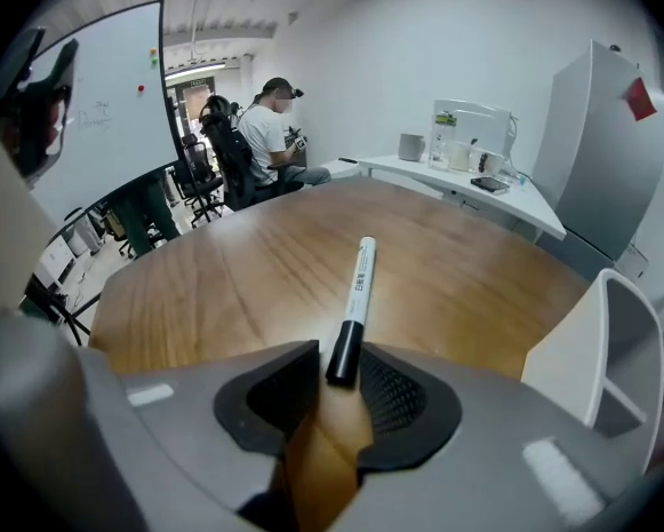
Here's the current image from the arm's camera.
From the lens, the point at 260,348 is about 12cm away.
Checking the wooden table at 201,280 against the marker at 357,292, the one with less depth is the marker.
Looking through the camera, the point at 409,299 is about 15cm away.
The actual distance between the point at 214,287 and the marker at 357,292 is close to 15cm.
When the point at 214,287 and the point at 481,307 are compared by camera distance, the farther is the point at 214,287.
